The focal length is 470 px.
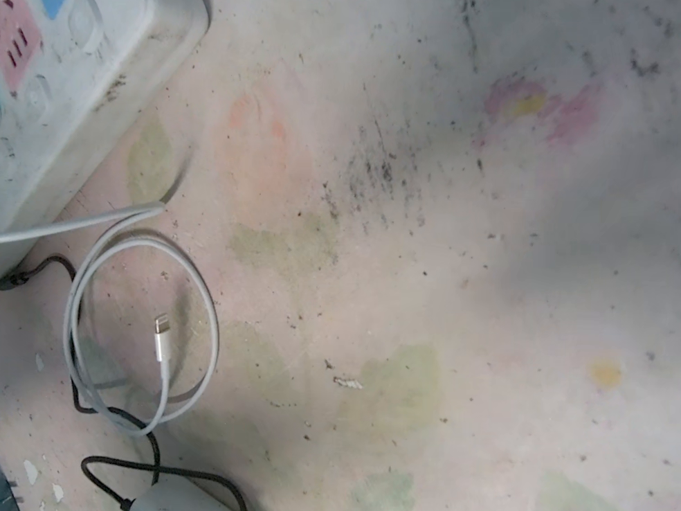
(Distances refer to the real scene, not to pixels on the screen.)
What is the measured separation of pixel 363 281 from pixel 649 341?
81 mm

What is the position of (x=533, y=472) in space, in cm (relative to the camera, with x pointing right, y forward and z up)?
(5.9, 14.9, -6.3)

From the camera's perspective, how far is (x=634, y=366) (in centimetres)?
13.2

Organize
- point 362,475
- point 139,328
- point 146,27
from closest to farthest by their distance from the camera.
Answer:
point 146,27 < point 362,475 < point 139,328

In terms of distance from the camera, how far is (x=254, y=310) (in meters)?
0.190

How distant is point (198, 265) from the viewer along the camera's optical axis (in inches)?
7.92

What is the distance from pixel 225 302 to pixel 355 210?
0.241ft

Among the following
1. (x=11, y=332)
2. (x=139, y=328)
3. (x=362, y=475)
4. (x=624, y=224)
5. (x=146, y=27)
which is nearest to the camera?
(x=624, y=224)

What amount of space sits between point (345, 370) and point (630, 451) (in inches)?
3.45

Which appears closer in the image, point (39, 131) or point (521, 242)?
point (521, 242)

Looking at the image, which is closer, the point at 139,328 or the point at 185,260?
the point at 185,260

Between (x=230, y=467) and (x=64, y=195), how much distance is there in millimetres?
150

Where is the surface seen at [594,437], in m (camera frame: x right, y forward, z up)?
(0.072, 0.139, -0.049)

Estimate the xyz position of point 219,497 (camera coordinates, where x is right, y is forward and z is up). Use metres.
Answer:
(-0.060, 0.222, -0.112)

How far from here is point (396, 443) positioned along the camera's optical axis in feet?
0.557

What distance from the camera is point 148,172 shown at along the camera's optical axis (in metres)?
0.206

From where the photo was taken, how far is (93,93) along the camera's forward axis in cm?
17.1

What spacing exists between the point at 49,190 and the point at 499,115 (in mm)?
196

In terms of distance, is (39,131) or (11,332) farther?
(11,332)

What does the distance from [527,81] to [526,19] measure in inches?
0.56

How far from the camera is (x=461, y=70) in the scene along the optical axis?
138 millimetres

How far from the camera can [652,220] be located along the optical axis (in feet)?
0.408

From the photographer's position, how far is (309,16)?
156 millimetres
